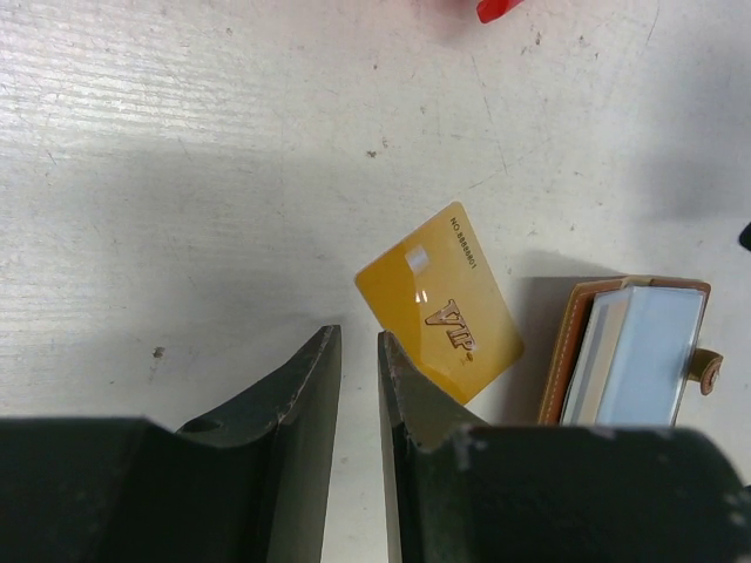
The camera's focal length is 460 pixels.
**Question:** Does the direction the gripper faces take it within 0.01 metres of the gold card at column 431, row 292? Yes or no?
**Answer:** no

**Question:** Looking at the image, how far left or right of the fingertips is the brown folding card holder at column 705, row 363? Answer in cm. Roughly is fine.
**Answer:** right: 20 centimetres

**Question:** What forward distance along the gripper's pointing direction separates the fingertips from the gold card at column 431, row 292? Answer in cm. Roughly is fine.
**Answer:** ~4 centimetres

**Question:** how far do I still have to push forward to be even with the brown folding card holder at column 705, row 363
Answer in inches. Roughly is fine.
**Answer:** ~2 inches

